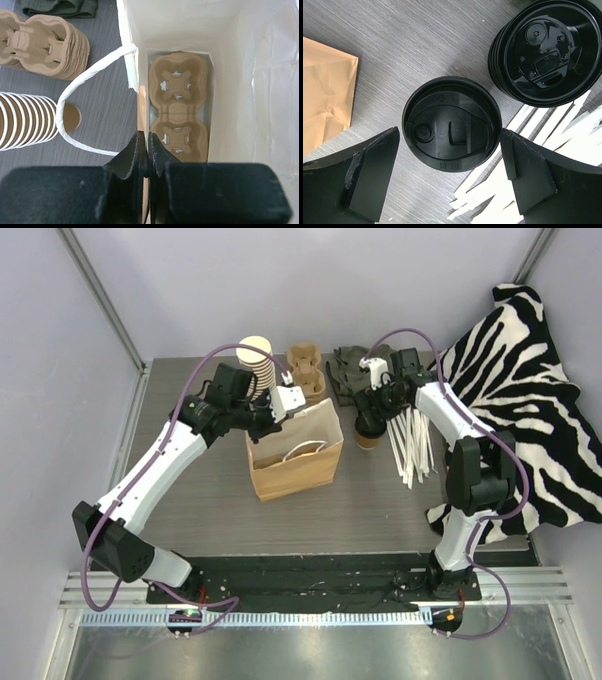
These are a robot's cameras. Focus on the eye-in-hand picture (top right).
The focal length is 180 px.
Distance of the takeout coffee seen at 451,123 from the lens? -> 13.9 cm.
